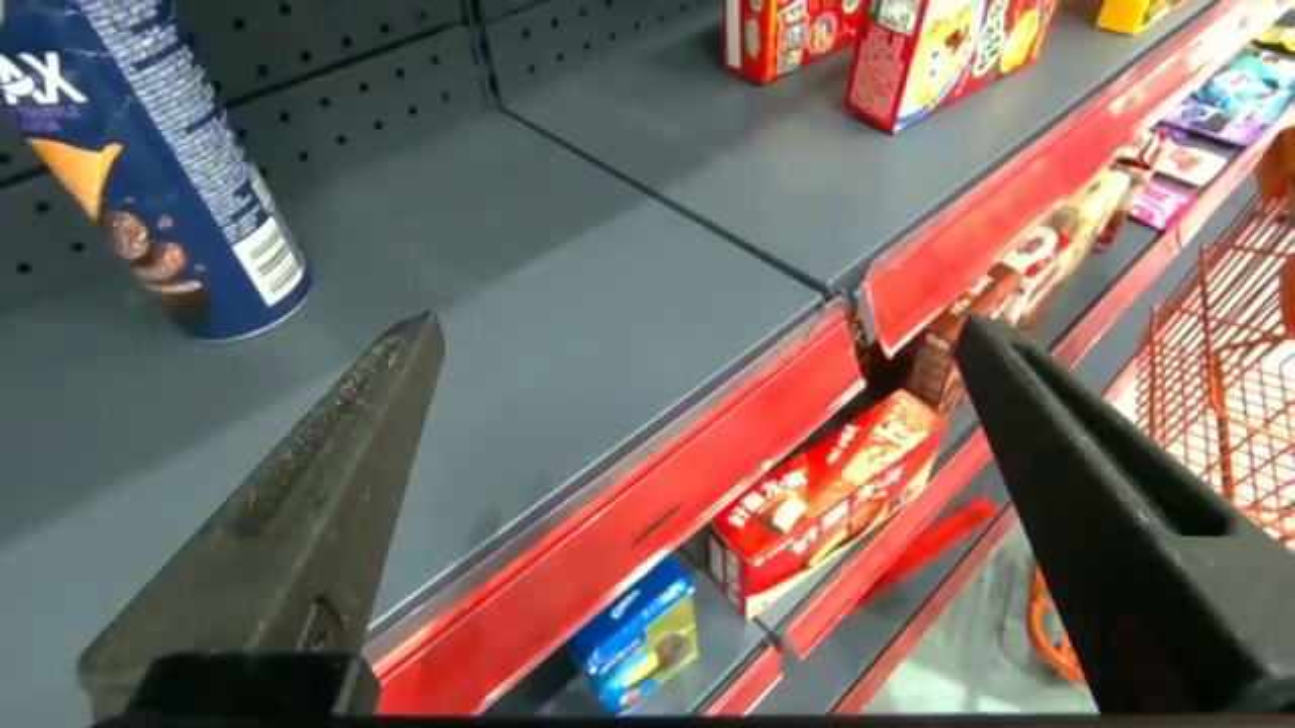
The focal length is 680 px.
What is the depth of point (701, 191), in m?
0.364
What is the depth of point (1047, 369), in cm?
10.4
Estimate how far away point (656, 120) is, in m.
0.423
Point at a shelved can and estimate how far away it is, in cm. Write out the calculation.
Location: (173, 183)
Endpoints: (73, 197), (227, 117)
Apparent size = sqrt((227 - 73)^2 + (197 - 117)^2) = 174 px
Actual size: about 6.3 cm
Depth = focal length * actual size / apparent size = 680 * 6.3 / 174 = 24.6 cm
